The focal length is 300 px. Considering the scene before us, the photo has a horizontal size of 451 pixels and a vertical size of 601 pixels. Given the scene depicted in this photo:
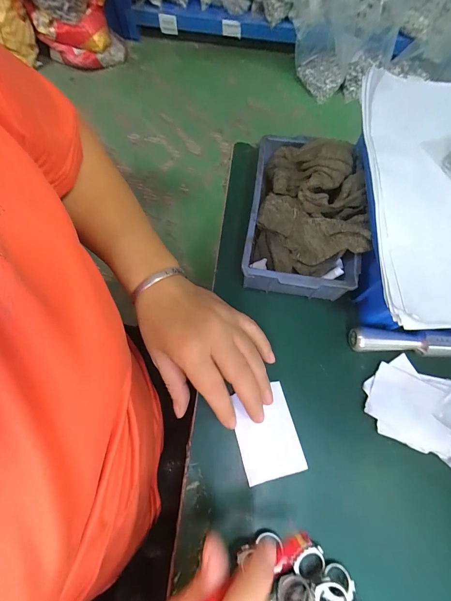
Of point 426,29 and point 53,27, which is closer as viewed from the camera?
point 426,29

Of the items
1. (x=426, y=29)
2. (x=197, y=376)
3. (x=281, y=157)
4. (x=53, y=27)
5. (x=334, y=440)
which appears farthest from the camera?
(x=53, y=27)

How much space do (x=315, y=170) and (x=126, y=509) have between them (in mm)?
331

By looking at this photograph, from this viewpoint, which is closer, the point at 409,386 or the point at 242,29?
the point at 409,386

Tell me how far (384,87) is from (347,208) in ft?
0.316

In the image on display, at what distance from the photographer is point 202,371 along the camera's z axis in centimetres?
23.1

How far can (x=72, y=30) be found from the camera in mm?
1691

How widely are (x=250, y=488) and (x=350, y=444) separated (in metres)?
0.090

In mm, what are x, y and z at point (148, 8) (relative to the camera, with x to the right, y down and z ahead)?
(-480, -1824, 1896)

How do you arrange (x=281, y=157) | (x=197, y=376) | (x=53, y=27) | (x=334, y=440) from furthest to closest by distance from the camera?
(x=53, y=27)
(x=281, y=157)
(x=334, y=440)
(x=197, y=376)

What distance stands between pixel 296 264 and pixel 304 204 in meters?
0.054

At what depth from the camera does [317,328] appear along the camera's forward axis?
285mm

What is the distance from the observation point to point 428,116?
0.239 m

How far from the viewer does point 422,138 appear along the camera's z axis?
23.8cm

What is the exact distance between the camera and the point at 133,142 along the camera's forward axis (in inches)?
56.74

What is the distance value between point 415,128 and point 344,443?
0.851 feet

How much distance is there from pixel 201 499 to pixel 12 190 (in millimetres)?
249

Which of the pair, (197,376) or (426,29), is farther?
(426,29)

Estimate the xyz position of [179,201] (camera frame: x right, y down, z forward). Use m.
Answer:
(-0.183, -0.395, 1.202)

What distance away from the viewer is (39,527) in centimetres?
16.0

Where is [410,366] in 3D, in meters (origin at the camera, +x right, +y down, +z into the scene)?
(0.166, 0.059, 0.271)

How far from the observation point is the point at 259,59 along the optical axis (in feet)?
5.091

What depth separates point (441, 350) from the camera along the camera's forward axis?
262 mm
